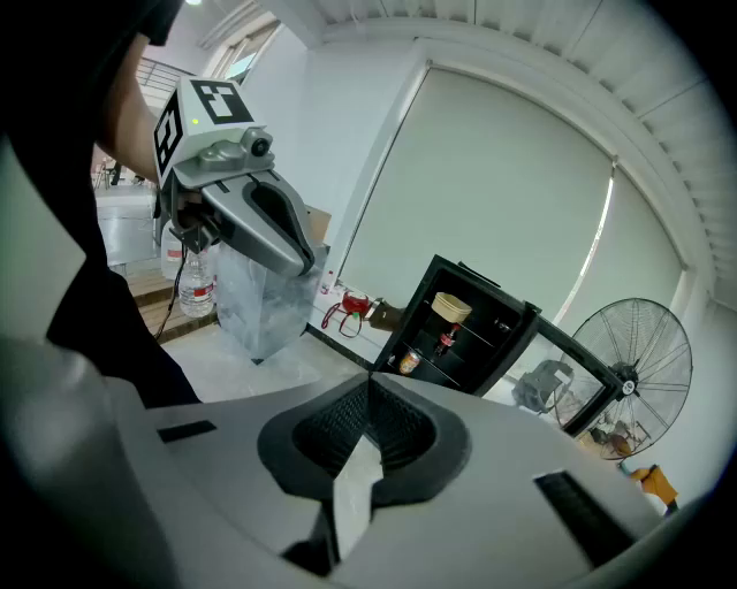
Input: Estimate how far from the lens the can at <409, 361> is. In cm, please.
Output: 74.5 cm
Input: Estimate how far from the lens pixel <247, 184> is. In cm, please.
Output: 11.7 cm
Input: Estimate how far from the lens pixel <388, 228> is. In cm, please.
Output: 132.1 cm
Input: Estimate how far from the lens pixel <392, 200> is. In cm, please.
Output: 126.5 cm
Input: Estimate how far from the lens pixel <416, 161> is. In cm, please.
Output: 113.5 cm
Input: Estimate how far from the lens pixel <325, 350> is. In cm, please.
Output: 143.6 cm
